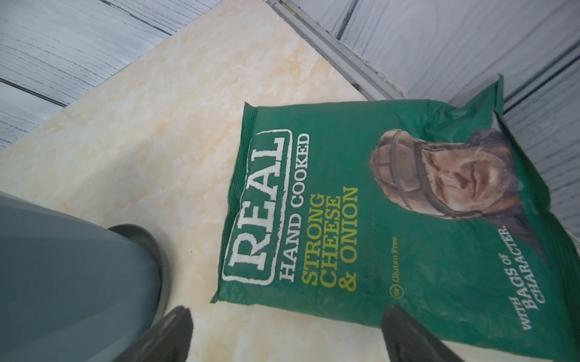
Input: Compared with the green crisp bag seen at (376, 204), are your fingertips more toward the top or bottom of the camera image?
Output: Bottom.
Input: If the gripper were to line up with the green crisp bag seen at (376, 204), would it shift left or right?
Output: Right.
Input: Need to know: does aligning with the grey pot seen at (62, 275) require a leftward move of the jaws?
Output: Yes.
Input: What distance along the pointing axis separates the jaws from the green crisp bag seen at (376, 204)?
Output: 7.0cm.
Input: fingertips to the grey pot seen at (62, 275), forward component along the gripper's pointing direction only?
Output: 2.2cm.
